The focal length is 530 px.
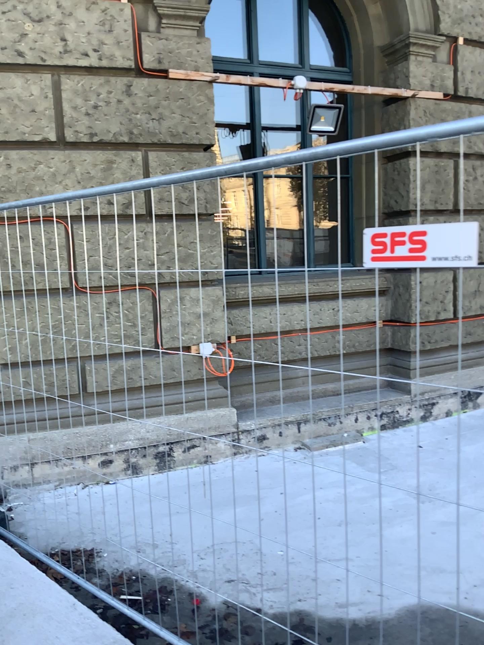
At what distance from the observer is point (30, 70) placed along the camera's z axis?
3.63 metres

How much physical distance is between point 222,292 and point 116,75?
7.02 feet

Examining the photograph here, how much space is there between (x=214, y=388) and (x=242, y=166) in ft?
9.40

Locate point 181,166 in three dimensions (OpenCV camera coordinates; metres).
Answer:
(-0.44, -1.11, 3.96)

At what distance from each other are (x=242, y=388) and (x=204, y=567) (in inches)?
72.7

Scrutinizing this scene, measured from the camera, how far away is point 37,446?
381 cm

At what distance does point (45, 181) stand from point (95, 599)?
2.66 m

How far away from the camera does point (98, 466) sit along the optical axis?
12.9ft

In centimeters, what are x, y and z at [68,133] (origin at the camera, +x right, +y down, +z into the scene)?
(-121, -128, 374)

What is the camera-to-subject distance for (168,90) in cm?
386

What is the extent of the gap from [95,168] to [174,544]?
257 centimetres

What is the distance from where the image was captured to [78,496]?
354 centimetres

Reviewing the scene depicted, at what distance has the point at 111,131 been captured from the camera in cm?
381

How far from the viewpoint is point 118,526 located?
10.8 ft

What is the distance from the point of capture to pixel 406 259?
1.31 m

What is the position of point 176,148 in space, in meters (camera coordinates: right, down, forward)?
(-0.48, -1.23, 3.94)

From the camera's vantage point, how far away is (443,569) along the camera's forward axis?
275 centimetres
